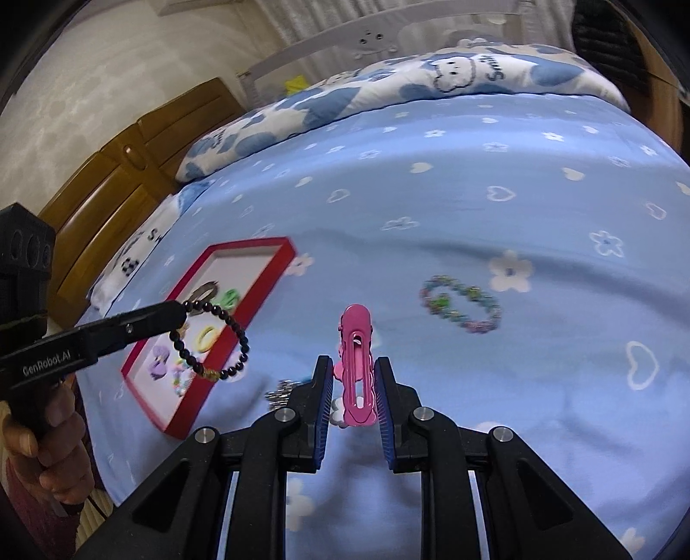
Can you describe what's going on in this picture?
Two black grippers are working over a bed with a patterned blue sheet, and each one is holding a small accessory. A tray with more small items sits on the bed, and another beaded piece lies on the sheet. Patterned bedding and wooden furniture can be seen further back.
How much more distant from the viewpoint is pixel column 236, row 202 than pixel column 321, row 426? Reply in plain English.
It's 21.6 in farther away.
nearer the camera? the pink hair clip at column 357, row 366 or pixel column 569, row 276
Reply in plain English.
The nearer one is the pink hair clip at column 357, row 366.
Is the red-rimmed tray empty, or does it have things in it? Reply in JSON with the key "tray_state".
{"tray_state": "has things in it"}
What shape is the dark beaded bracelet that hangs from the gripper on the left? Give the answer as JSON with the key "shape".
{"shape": "ring"}
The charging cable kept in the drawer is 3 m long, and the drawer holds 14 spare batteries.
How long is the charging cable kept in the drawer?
The charging cable is 3 m long.
